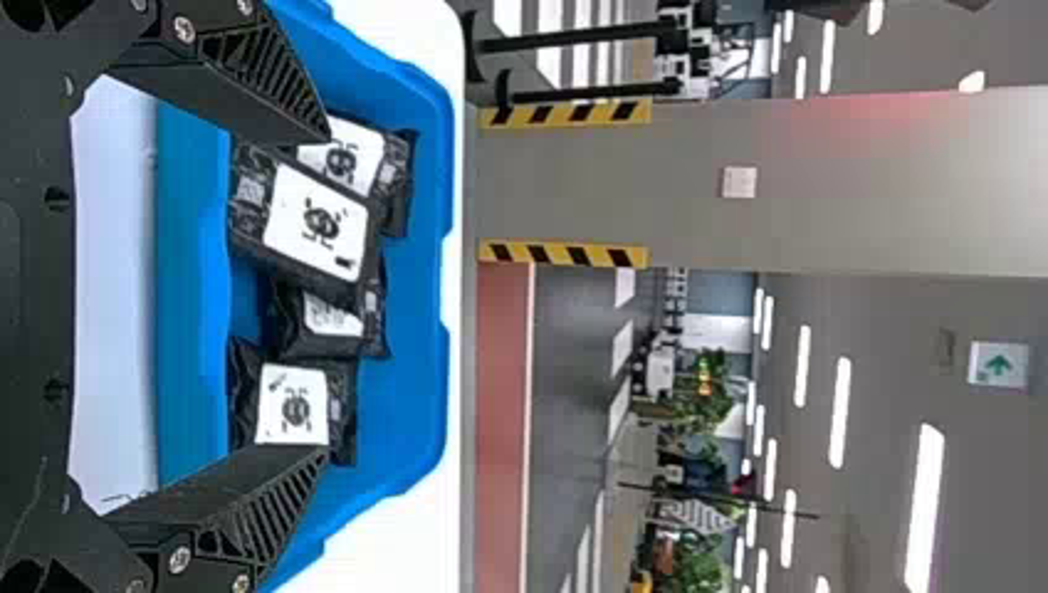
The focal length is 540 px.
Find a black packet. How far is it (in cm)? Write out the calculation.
Pixel: (302, 226)
Edges: (272, 274), (321, 176)
Span in pixels = sqrt((321 - 272)^2 + (274 - 176)^2) = 110 px
Physical span: about 7.1 cm
Distance = focal length * physical span / span in pixels = 540 * 7.1 / 110 = 34.9 cm
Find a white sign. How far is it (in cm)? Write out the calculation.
Pixel: (999, 364)
Edges: (998, 387), (1001, 343)
Span in pixels = sqrt((1001 - 998)^2 + (387 - 343)^2) = 44 px
Physical span: about 23.0 cm
Distance = focal length * physical span / span in pixels = 540 * 23.0 / 44 = 282.3 cm
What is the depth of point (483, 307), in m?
2.762
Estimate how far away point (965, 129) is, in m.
1.940
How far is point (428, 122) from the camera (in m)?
0.444
